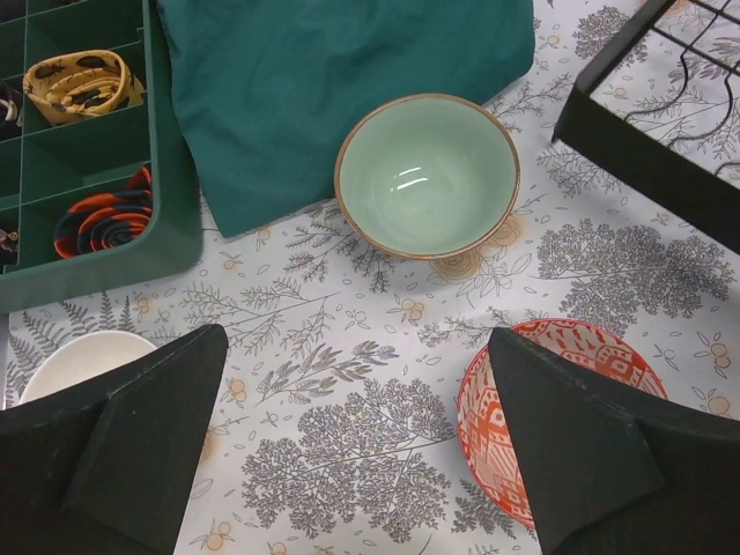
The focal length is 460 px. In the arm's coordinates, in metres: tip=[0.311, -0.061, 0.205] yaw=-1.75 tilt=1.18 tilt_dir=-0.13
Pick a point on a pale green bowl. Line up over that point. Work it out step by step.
Pale green bowl: pixel (428, 168)
Going straight down, the gripper lands at: (388, 383)
Offset right in the image: about 0.034 m
Offset up in the image: about 0.151 m
Image right, in the arm's axes = (cos(yaw), sin(yaw)) = (cos(-1.75), sin(-1.75)) = (-0.178, -0.984)
Image up, in the arm's axes = (-sin(yaw), cos(yaw)) = (0.984, -0.178)
Move = offset right * image right + offset up * image up = 0.034 * (-0.178, -0.984) + 0.151 * (0.984, -0.178) = (0.143, -0.060) m
Goal = tip + move = (0.311, -0.061) + (0.143, -0.060) = (0.454, -0.121) m
Length of the move = sqrt(0.143^2 + (-0.060)^2) = 0.155 m
Lined up before the move (within 0.02 m)? 0.155 >= 0.02, so no
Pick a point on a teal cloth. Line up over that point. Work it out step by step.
Teal cloth: pixel (275, 78)
Going straight down, the gripper lands at: (388, 383)
Offset right in the image: about -0.083 m
Offset up in the image: about 0.234 m
Image right, in the arm's axes = (cos(yaw), sin(yaw)) = (cos(-1.75), sin(-1.75)) = (-0.178, -0.984)
Image up, in the arm's axes = (-sin(yaw), cos(yaw)) = (0.984, -0.178)
Move = offset right * image right + offset up * image up = -0.083 * (-0.178, -0.984) + 0.234 * (0.984, -0.178) = (0.245, 0.040) m
Goal = tip + move = (0.311, -0.061) + (0.245, 0.040) = (0.556, -0.021) m
Length of the move = sqrt(0.245^2 + 0.040^2) = 0.248 m
Lined up before the move (within 0.02 m)? 0.248 >= 0.02, so no
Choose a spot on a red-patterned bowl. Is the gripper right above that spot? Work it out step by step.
Red-patterned bowl: pixel (592, 347)
Going straight down, the gripper lands at: (388, 383)
Offset right in the image: about 0.128 m
Offset up in the image: about 0.017 m
Image right, in the arm's axes = (cos(yaw), sin(yaw)) = (cos(-1.75), sin(-1.75)) = (-0.178, -0.984)
Image up, in the arm's axes = (-sin(yaw), cos(yaw)) = (0.984, -0.178)
Move = offset right * image right + offset up * image up = 0.128 * (-0.178, -0.984) + 0.017 * (0.984, -0.178) = (-0.006, -0.129) m
Goal = tip + move = (0.311, -0.061) + (-0.006, -0.129) = (0.305, -0.190) m
Length of the move = sqrt((-0.006)^2 + (-0.129)^2) = 0.129 m
Lined up (within 0.02 m)? 0.129 >= 0.02, so no
